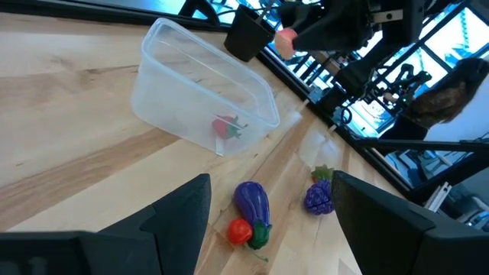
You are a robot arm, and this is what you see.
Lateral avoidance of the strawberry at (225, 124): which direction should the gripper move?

Right.

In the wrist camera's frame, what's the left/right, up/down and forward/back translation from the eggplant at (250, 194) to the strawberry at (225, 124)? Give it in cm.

Left 2.9 centimetres / up 7.9 centimetres / forward 0.3 centimetres.

